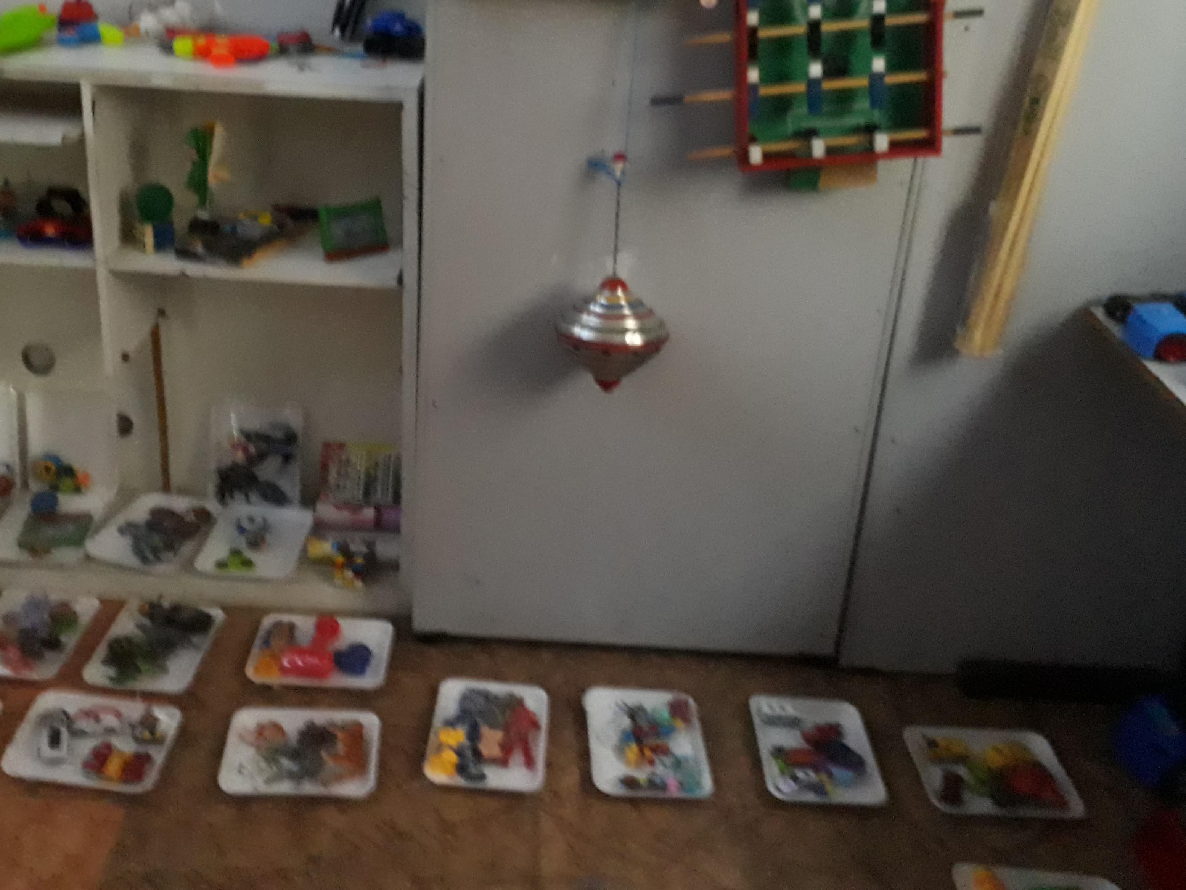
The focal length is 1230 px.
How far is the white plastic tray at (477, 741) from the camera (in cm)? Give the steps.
Opposite edges: (428, 735), (547, 734)
True size ~ 19.3 cm
Size in pixels = sqrt((547 - 428)**2 + (735 - 734)**2) = 119 px
Depth = focal length * true size / size in pixels = 1230 * 19.3 / 119 = 199.5 cm
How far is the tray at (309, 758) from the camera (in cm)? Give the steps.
Opposite edges: (224, 750), (378, 754)
True size ~ 24.4 cm
Size in pixels = sqrt((378 - 224)**2 + (754 - 750)**2) = 154 px
Depth = focal length * true size / size in pixels = 1230 * 24.4 / 154 = 194.9 cm
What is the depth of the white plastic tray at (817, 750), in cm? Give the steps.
Opposite edges: (750, 698), (884, 803)
True size ~ 27.4 cm
Size in pixels = sqrt((884 - 750)**2 + (803 - 698)**2) = 170 px
Depth = focal length * true size / size in pixels = 1230 * 27.4 / 170 = 198.2 cm
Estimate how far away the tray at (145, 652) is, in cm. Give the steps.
Opposite edges: (83, 677), (224, 615)
True size ~ 27.1 cm
Size in pixels = sqrt((224 - 83)**2 + (677 - 615)**2) = 154 px
Depth = focal length * true size / size in pixels = 1230 * 27.1 / 154 = 216.4 cm
